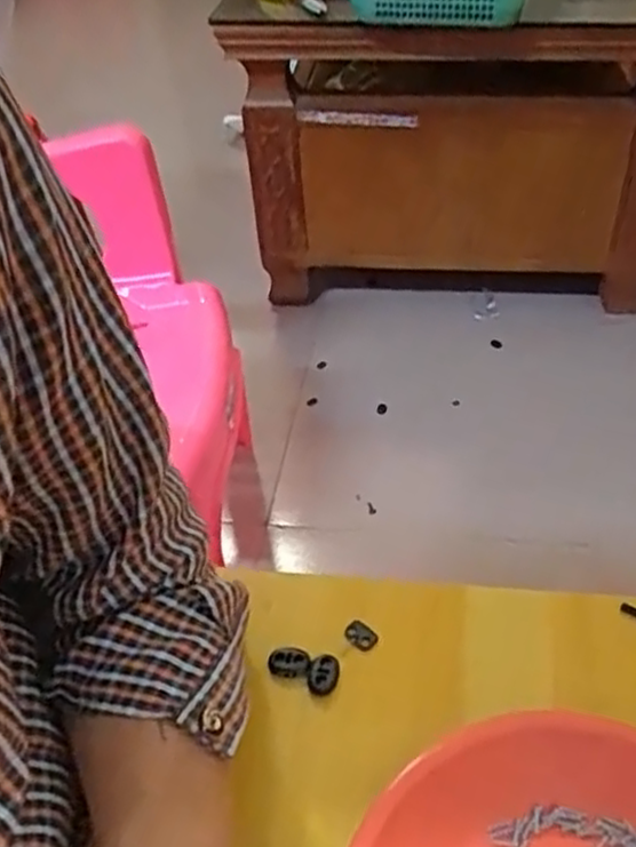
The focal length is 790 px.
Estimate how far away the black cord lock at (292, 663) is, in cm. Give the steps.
Edge pixels: (267, 663), (311, 663)
Physical span ≈ 2.4 cm
Span in the image = 311 - 267 = 44 px
Distance = focal length * physical span / span in the image = 790 * 2.4 / 44 = 43.1 cm
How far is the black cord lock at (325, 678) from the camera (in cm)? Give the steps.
Edge pixels: (323, 654), (323, 697)
Physical span ≈ 2.3 cm
Span in the image = 697 - 654 = 43 px
Distance = focal length * physical span / span in the image = 790 * 2.3 / 43 = 42.3 cm
